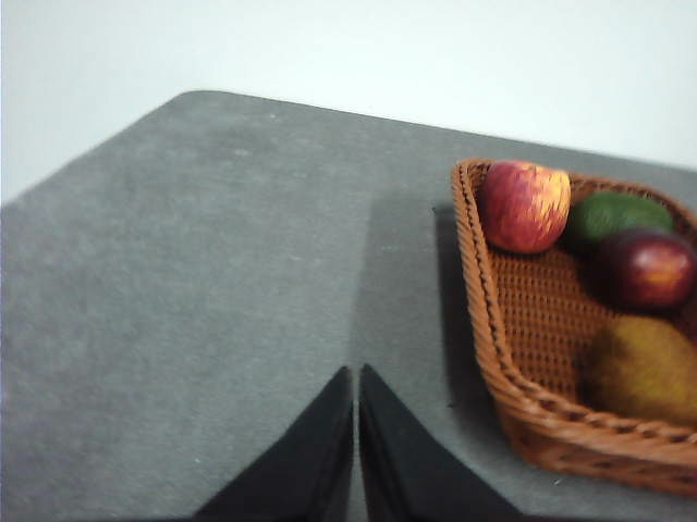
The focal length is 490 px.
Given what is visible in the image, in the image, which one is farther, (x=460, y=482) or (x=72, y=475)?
(x=72, y=475)

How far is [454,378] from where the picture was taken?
29.1 cm

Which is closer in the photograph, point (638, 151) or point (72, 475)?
point (72, 475)

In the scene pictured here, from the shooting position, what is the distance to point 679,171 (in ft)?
2.29

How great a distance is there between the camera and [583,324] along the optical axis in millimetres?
340

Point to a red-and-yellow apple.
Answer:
(524, 206)

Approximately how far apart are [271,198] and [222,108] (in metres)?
0.27

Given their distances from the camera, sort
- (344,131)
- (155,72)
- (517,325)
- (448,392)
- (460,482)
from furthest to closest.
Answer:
1. (155,72)
2. (344,131)
3. (517,325)
4. (448,392)
5. (460,482)

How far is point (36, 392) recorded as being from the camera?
0.24 m

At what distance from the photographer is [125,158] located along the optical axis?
474mm

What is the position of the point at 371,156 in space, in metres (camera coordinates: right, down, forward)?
(0.017, -0.124, 0.579)

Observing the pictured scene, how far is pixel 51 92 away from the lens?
2.321 feet

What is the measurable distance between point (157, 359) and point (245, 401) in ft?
0.19

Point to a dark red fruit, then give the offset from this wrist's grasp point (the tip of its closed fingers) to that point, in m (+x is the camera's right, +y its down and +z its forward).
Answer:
[648, 270], offset (0.191, -0.024, 0.205)

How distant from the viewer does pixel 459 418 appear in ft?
0.88

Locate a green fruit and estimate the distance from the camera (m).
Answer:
(616, 214), 0.381 m

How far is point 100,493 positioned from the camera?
0.21 m

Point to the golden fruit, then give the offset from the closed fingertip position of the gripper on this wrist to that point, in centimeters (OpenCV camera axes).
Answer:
(644,371), offset (14.0, 2.4, 12.1)

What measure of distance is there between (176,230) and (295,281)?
0.353ft

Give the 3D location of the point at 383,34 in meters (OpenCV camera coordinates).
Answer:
(0.035, -0.296, 0.644)

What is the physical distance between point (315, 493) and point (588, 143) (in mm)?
745
